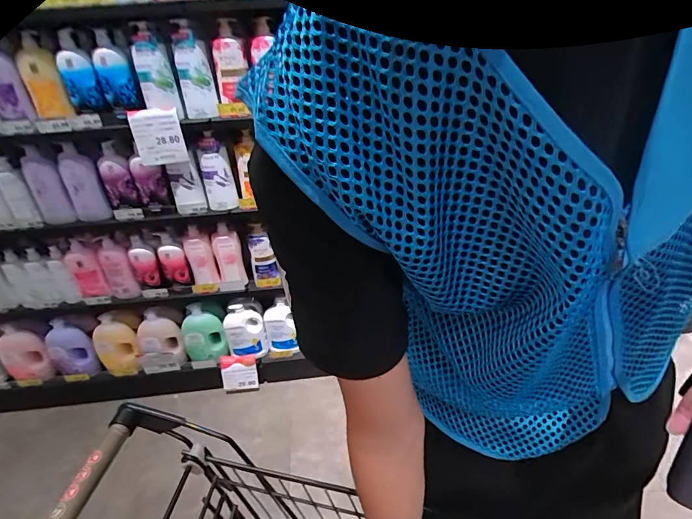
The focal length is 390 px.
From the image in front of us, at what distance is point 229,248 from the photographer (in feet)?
4.686

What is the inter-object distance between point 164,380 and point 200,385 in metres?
0.154

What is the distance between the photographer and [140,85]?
1.084m

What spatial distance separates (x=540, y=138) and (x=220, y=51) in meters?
1.110

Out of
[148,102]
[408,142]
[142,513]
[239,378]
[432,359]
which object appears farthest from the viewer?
[239,378]

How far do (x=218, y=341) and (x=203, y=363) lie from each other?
0.129m

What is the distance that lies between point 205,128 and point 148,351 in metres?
0.926

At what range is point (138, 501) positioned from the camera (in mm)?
1363

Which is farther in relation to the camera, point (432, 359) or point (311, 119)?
point (432, 359)

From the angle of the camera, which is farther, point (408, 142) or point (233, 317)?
point (233, 317)

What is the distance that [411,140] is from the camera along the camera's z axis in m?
0.203

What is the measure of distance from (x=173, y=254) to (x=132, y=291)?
0.271m

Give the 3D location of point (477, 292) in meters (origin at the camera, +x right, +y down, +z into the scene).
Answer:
(0.098, 0.025, 0.290)

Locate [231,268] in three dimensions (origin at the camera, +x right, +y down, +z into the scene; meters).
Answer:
(-0.431, 0.033, 1.456)

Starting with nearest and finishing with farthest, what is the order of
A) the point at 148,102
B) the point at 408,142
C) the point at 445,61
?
the point at 445,61, the point at 408,142, the point at 148,102

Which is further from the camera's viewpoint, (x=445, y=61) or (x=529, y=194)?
(x=529, y=194)

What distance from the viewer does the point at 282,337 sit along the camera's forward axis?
1.635 m

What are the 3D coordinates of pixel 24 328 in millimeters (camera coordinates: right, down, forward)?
(-1285, 274, 1542)

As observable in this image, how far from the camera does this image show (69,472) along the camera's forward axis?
1745 mm

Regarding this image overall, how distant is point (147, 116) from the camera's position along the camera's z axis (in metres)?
1.119

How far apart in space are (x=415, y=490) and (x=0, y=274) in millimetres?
1745

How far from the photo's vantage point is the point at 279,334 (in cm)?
160.4

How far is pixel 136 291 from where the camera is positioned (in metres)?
1.518
